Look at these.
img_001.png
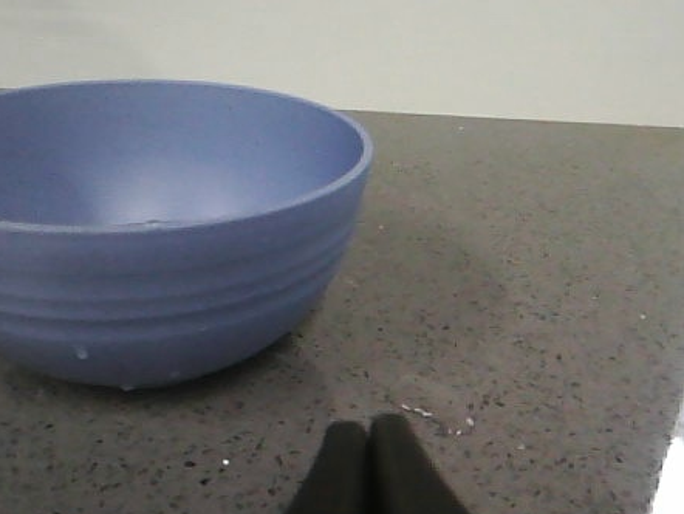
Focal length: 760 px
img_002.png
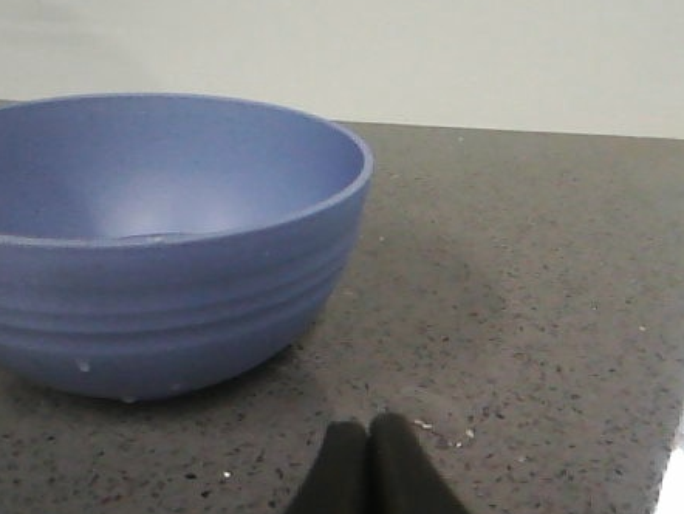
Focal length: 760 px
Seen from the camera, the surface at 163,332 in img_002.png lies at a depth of 20.0 centimetres.
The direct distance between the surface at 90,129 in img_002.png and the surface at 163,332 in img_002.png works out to 13.8 centimetres.
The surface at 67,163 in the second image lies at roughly 30.4 centimetres from the camera.
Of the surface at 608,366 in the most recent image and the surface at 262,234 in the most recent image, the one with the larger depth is the surface at 608,366 in the most recent image.
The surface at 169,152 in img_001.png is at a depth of 31.4 centimetres.
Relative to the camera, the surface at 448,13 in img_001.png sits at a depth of 53.2 centimetres.
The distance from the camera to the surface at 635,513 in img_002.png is 21.2 centimetres.
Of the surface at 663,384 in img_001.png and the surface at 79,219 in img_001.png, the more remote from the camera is the surface at 79,219 in img_001.png.
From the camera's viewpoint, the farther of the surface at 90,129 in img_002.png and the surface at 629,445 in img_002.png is the surface at 90,129 in img_002.png.
